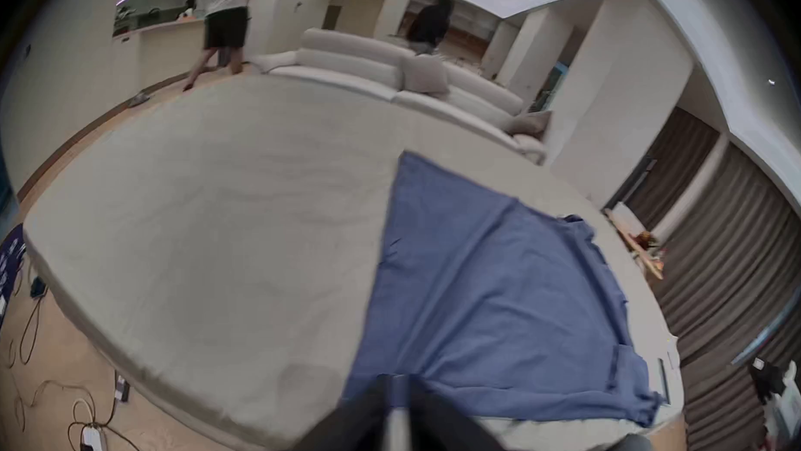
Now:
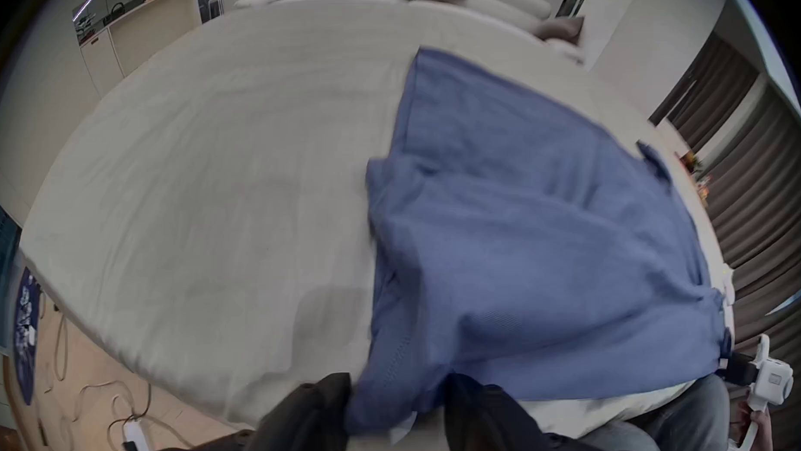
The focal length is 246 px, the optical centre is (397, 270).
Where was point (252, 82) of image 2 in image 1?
[247, 185]
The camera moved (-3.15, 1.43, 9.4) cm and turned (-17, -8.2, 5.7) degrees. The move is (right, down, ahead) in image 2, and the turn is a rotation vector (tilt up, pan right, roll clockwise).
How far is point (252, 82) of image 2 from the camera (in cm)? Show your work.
Match in image 1: (247, 185)
Lens distortion: too large to triangulate
Estimated depth ≈ 17.5 cm
